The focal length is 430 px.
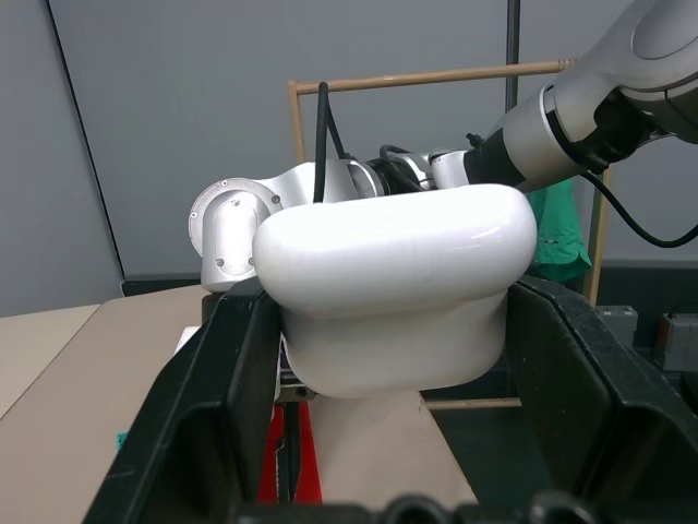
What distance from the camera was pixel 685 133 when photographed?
24.4cm

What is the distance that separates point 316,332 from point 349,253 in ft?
0.07

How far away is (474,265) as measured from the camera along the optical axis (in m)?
0.08

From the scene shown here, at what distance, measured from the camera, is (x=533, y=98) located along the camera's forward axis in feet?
1.01

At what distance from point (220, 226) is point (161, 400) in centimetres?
20.2

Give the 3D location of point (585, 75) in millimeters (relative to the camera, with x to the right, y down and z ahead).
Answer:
(150, -119, 270)

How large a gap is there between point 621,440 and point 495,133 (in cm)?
31.3

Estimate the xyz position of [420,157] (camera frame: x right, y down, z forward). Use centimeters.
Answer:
(6.0, -9.0, 36.5)

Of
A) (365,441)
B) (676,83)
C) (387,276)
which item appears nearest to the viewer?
(387,276)

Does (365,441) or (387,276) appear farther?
(365,441)

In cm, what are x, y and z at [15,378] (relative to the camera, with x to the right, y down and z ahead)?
(-36.0, 12.4, 45.7)

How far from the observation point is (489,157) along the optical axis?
33.4cm

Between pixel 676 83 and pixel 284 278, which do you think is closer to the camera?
pixel 284 278

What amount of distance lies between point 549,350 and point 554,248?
3.069 ft

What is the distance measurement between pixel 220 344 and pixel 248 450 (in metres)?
0.02

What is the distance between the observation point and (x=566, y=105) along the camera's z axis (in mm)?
280

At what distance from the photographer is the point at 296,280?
0.251ft

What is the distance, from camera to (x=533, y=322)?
8.1 centimetres

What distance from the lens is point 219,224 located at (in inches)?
10.06

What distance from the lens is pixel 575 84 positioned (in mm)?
275

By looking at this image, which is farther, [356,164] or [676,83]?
[356,164]

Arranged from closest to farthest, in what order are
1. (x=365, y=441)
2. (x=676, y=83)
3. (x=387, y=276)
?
(x=387, y=276), (x=676, y=83), (x=365, y=441)

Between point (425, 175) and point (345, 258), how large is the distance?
29.3 cm
